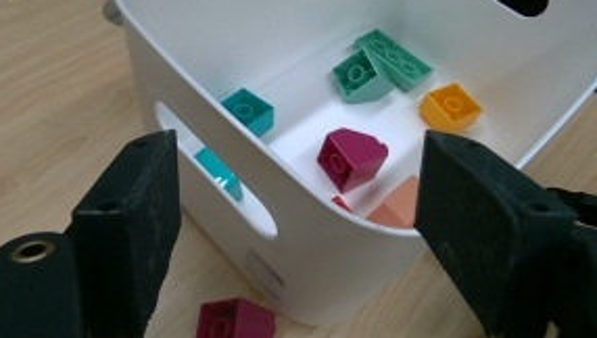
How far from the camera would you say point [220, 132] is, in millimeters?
approx. 166 mm
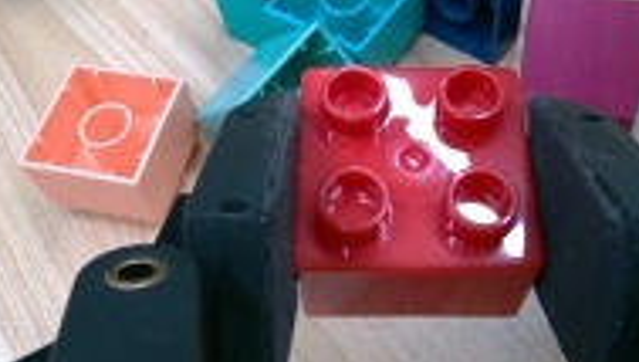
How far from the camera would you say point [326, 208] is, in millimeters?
approx. 94 mm
